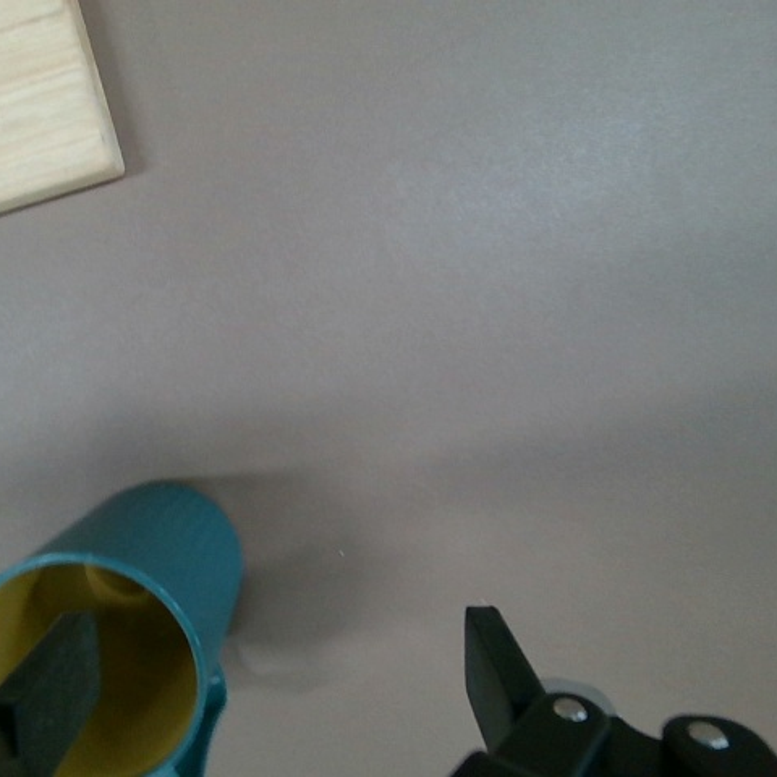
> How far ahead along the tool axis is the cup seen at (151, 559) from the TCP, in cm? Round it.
I'd say 4 cm.
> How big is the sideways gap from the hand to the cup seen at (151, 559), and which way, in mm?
Best guess: 45 mm to the left.
